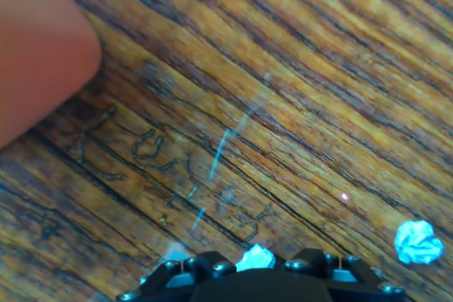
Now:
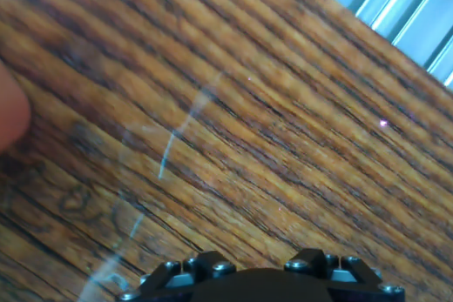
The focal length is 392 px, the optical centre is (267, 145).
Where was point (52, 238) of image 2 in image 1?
[126, 187]
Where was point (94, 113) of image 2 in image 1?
[165, 51]
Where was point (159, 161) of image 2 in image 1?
[233, 102]
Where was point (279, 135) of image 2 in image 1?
[364, 69]
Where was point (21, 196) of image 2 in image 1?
[94, 142]
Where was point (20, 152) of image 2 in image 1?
[92, 95]
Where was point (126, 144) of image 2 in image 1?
[198, 83]
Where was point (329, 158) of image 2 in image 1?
[424, 94]
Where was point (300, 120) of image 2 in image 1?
[389, 50]
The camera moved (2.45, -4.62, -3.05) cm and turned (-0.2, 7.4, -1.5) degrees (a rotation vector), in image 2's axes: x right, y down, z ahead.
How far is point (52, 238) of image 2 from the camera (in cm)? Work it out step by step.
In image 1: (126, 187)
Lens distortion: small
Without the rotation = (126, 187) rotated by (0.2, -7.4, 1.5) degrees = (65, 183)
Parallax in y = 183 - 238 = -55 px
Pixels from centre = 183 - 145 = 38 px
Depth = (focal length · move down - pixels from centre · move ahead) / parallax = (392 · (-4.62) - 38 · (-3.05)) / (-55) = (-1811.04 - (-115.9)) / (-55) = -1695.14 / (-55) = 30.8 cm
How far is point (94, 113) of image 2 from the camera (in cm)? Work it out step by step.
In image 1: (165, 51)
Lens distortion: small
Without the rotation = (165, 51) rotated by (0.2, -7.4, 1.5) degrees = (111, 42)
Parallax in y = 42 - 113 = -71 px
Pixels from centre = 42 - 145 = -103 px
Depth = (focal length · move down - pixels from centre · move ahead) / parallax = (392 · (-4.62) - (-103) · (-3.05)) / (-71) = (-1811.04 - 314.15) / (-71) = -2125.19 / (-71) = 29.9 cm
